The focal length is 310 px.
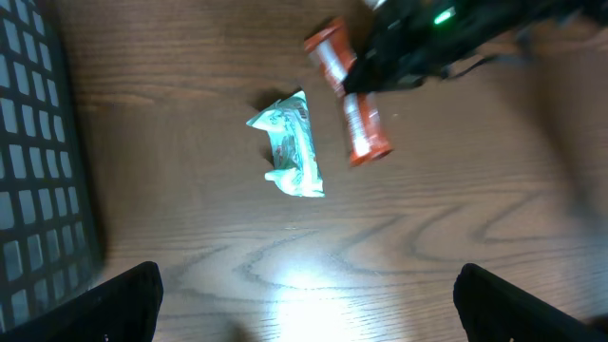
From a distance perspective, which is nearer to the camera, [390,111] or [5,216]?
[5,216]

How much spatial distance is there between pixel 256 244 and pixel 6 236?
224 millimetres

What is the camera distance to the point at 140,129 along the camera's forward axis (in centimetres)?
36.3

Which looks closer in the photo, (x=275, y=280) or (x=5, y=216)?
(x=5, y=216)

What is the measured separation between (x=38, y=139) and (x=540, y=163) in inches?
22.40

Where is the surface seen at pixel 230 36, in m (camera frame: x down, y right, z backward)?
(-0.164, -0.092, -0.372)

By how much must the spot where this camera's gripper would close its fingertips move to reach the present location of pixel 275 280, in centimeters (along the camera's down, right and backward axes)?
(10.0, -3.6, -28.3)

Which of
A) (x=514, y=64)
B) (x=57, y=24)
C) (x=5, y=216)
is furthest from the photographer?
(x=514, y=64)

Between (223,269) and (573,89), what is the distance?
518 mm

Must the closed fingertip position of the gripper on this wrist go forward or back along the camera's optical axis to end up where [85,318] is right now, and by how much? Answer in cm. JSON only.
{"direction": "back", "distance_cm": 2.9}

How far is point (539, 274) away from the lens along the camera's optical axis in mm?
411

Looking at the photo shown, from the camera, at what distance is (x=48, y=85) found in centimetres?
30.4

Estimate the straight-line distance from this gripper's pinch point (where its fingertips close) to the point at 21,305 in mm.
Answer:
239

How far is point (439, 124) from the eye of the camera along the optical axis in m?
0.397

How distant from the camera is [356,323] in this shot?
0.387 metres

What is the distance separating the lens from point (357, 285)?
388 millimetres

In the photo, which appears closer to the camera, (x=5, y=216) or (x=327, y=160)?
(x=5, y=216)

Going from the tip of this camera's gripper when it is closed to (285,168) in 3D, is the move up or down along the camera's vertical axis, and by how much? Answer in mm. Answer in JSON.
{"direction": "up", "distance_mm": 37}

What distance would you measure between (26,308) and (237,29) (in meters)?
0.332

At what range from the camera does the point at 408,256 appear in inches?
15.50

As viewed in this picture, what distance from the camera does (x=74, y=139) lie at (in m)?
0.345

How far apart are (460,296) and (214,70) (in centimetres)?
35.7

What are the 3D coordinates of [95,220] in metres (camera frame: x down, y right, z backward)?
(0.057, -0.247, -0.358)

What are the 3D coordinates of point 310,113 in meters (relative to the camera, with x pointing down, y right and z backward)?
(-0.072, 0.005, -0.381)

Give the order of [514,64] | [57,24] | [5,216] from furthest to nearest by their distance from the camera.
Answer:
[514,64] > [57,24] > [5,216]

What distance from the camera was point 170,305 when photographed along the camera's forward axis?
0.366 meters
